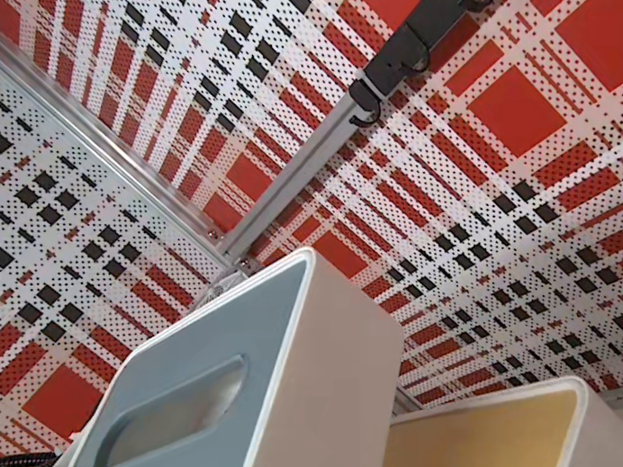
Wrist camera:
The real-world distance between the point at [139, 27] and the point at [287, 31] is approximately 20.8 centimeters.
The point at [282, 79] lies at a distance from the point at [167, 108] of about 20.8 centimeters.
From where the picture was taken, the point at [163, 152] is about 89.5 centimeters away.
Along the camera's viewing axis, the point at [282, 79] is 67.6 centimeters out.
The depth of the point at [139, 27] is 75.0 centimeters.
